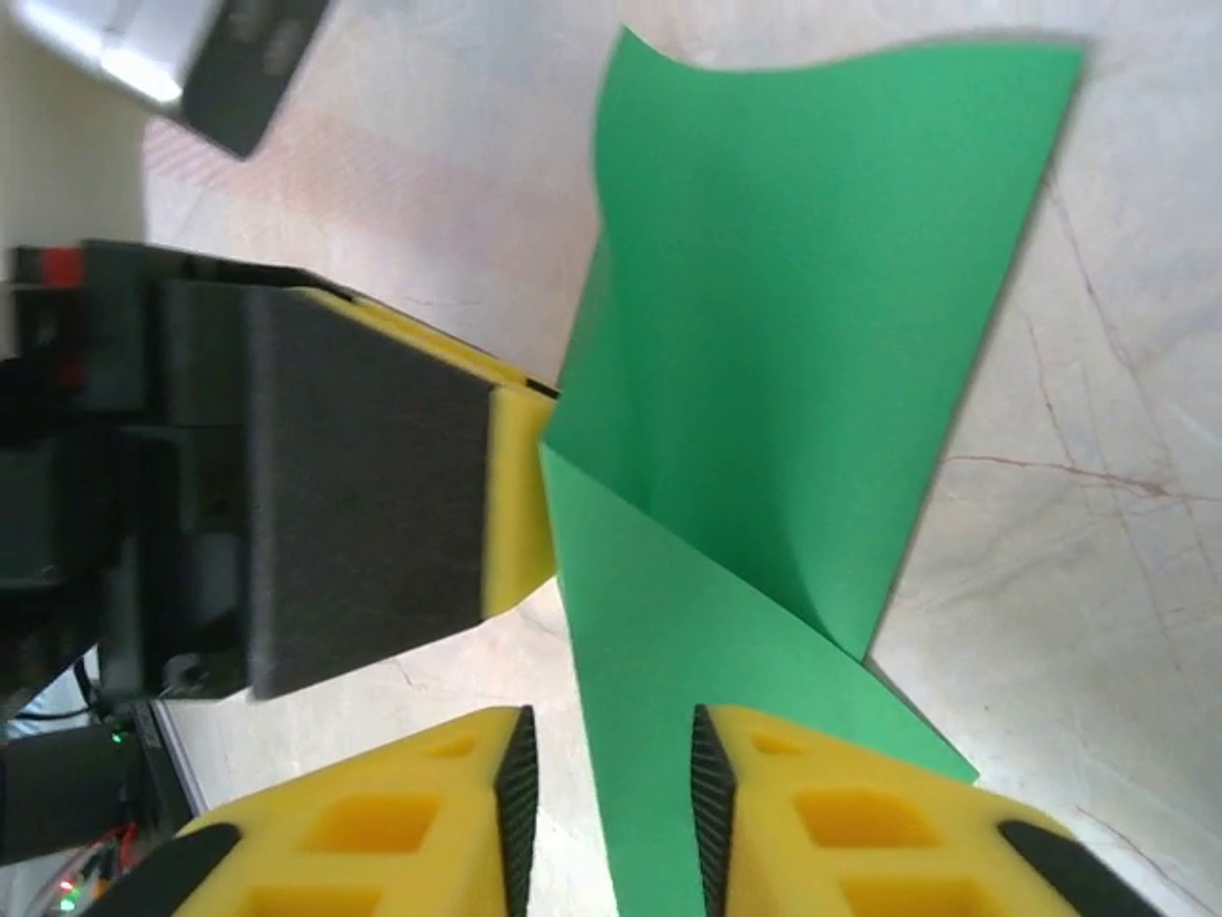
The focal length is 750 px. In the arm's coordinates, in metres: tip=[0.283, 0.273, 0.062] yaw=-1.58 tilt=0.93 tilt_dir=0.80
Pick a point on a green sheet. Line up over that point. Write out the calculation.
Green sheet: at (812, 228)
Spot straight below the gripper: (814, 692)
Offset right in the image: about 0.003 m
Offset up in the image: about 0.082 m
Image right, in the arm's axes = (cos(yaw), sin(yaw)) = (cos(-1.58), sin(-1.58)) = (-0.009, -1.000)
Image up, in the arm's axes = (-sin(yaw), cos(yaw)) = (1.000, -0.009)
Move = offset right * image right + offset up * image up = 0.003 * (-0.009, -1.000) + 0.082 * (1.000, -0.009) = (0.082, -0.004) m
Target = tip + move = (0.283, 0.273) + (0.082, -0.004) = (0.365, 0.269) m
Length of the move = sqrt(0.082^2 + (-0.004)^2) = 0.082 m
Already lined up (within 0.02 m)? 0.082 >= 0.02, so no
